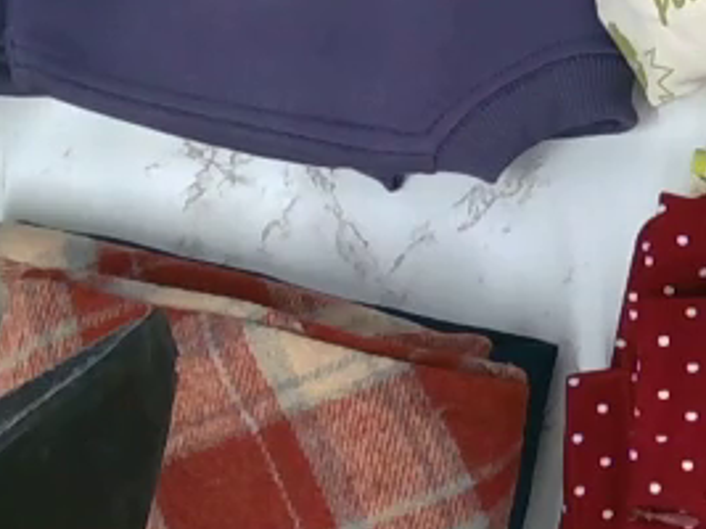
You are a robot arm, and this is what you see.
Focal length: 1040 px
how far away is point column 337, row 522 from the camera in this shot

From where the picture was taken, point column 337, row 522 is about 12.8 inches away.

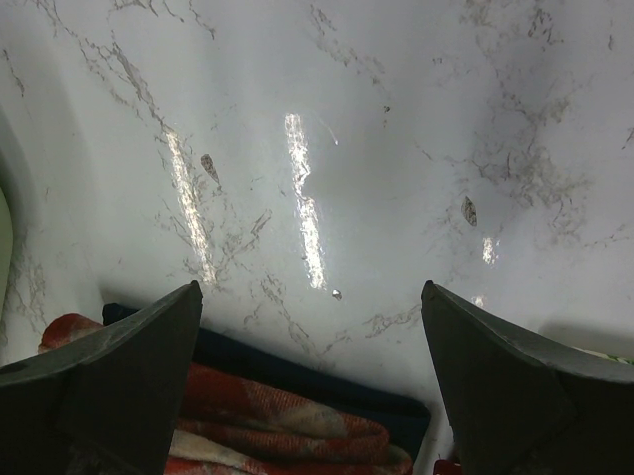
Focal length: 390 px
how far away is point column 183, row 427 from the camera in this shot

From where the picture was taken, point column 183, row 427 is about 8.2 inches away.

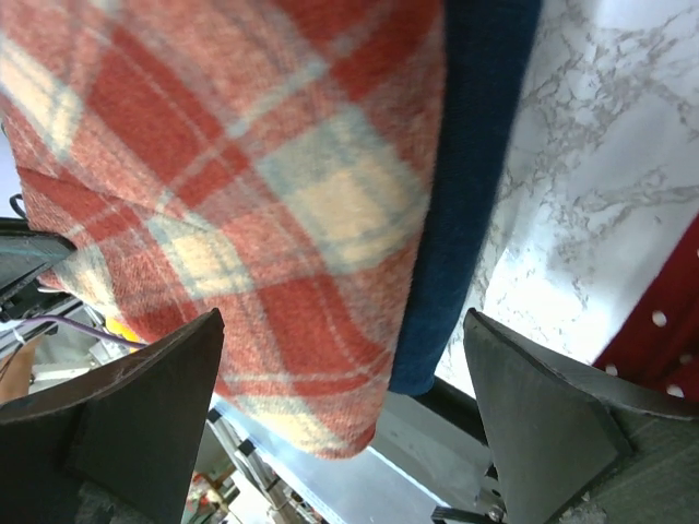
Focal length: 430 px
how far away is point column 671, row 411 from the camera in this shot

From where the picture was taken, point column 671, row 411 is about 2.5 inches away.

